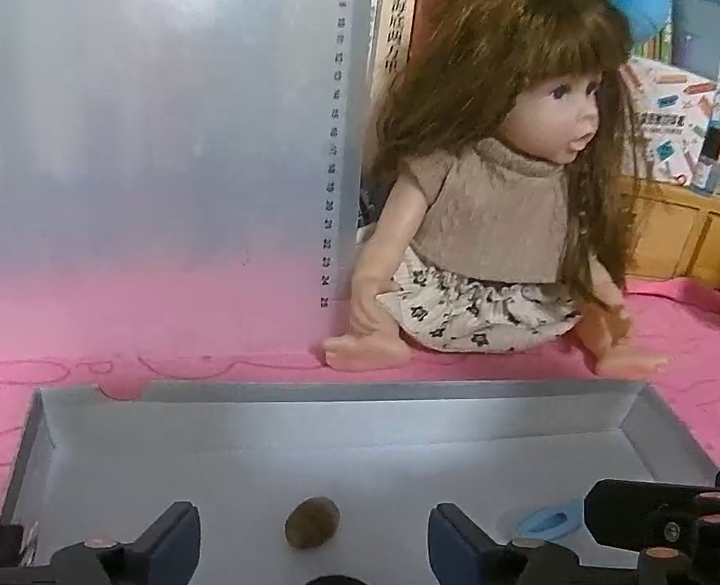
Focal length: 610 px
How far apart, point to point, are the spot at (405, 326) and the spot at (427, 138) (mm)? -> Straight line: 106 mm.
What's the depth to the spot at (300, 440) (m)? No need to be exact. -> 0.26 m or so.
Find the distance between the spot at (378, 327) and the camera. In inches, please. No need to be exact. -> The depth is 13 in.
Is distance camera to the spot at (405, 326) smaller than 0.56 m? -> yes
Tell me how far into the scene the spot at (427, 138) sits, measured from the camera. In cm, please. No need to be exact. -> 33 cm or so.
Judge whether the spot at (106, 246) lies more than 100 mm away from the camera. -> yes
